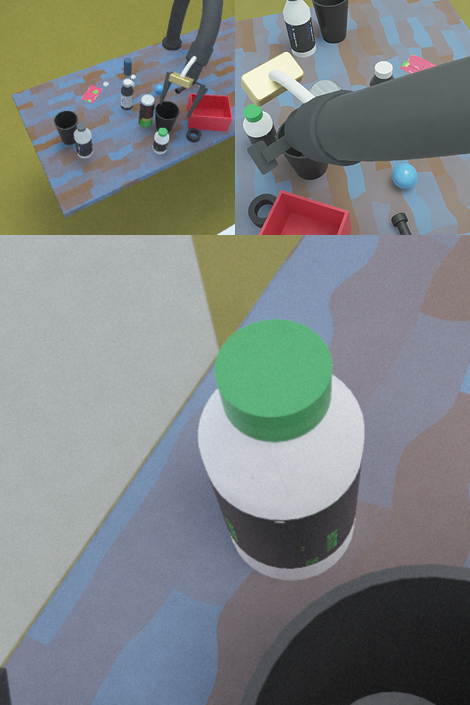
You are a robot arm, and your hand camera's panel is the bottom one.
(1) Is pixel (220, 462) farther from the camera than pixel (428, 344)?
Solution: No
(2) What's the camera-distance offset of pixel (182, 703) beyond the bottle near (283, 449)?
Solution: It's 6.1 cm deeper.
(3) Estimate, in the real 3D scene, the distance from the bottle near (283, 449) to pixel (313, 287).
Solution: approx 16.3 cm
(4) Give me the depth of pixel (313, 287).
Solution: 31.0 cm from the camera.
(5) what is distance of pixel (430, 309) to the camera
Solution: 29.6 cm.
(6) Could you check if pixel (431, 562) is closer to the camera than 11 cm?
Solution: No
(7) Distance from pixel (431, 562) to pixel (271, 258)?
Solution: About 98.6 cm.
